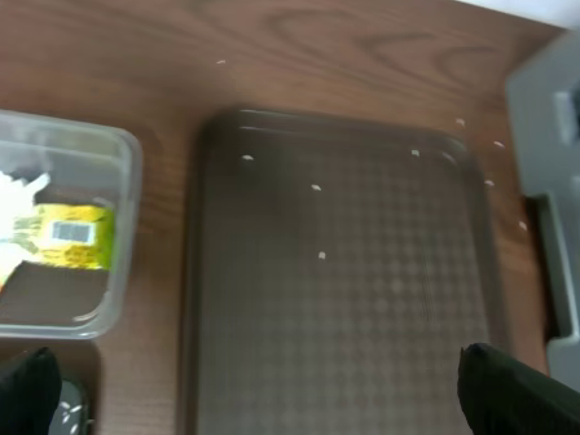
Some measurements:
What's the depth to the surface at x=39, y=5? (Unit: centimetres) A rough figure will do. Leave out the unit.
38

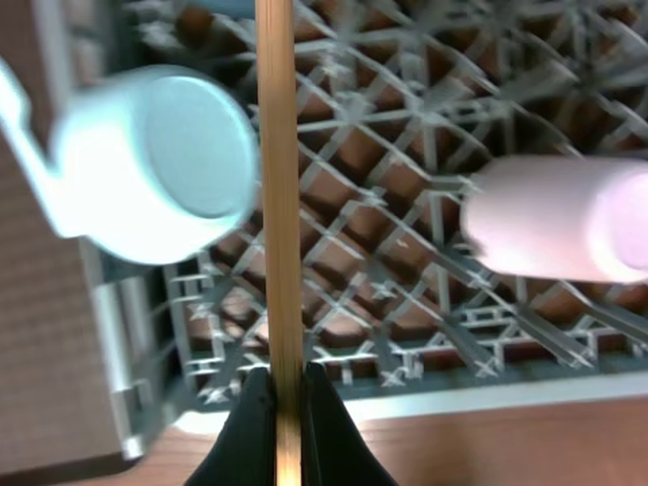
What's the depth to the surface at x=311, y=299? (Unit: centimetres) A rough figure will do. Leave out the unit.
34

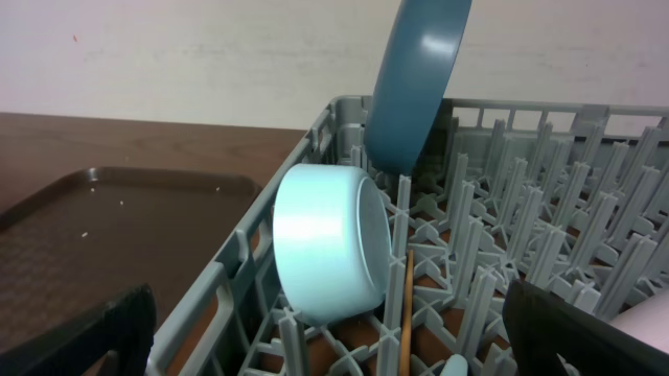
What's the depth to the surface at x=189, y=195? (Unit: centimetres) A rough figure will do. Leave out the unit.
45

